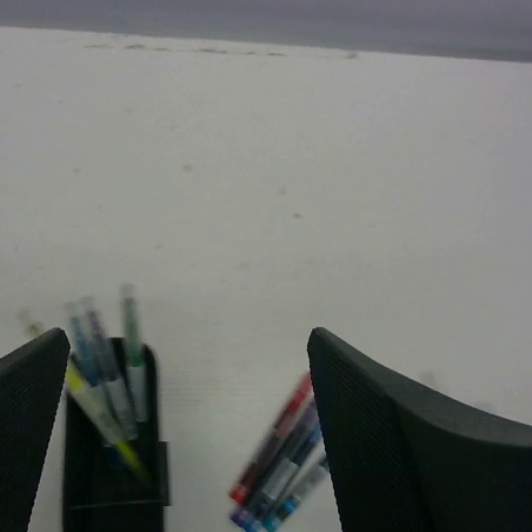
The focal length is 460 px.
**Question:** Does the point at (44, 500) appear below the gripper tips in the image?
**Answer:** Yes.

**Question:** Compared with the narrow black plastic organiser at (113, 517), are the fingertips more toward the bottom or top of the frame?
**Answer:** The fingertips are nearer the top of the frame than the narrow black plastic organiser at (113, 517).

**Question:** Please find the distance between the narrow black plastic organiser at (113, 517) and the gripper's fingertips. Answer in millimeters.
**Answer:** The fingertips are 217 millimeters from the narrow black plastic organiser at (113, 517).

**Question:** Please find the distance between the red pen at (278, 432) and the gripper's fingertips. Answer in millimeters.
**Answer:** The fingertips are 220 millimeters from the red pen at (278, 432).

